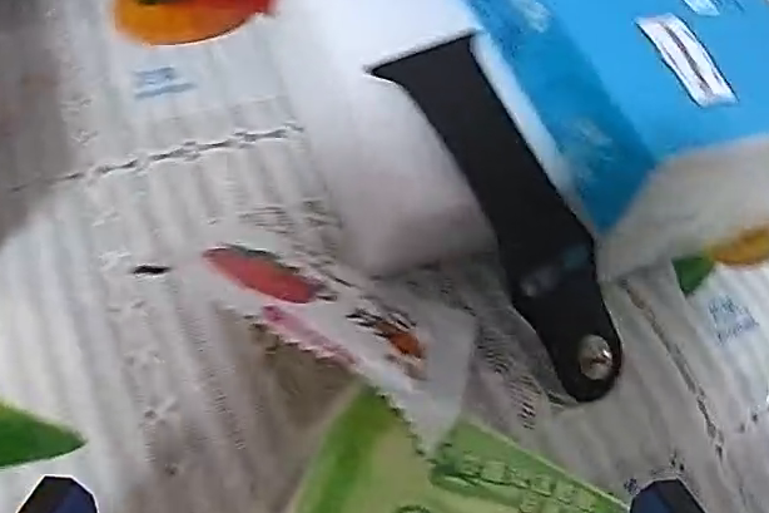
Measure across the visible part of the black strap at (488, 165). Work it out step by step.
Actual span ≈ 9.2 cm
Edge pixels: (420, 50), (616, 379)
Span in the image = √((616 − 420)² + (379 − 50)²) = 383 px
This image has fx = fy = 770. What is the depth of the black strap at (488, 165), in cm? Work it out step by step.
Distance from the camera = focal length × actual span / span in the image = 770 × 9.2 / 383 = 18.5 cm
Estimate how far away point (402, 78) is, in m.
0.174
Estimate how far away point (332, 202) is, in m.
0.196
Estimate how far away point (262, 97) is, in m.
0.213
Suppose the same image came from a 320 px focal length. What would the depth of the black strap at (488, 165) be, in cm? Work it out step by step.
Distance from the camera = focal length × actual span / span in the image = 320 × 9.2 / 383 = 7.7 cm
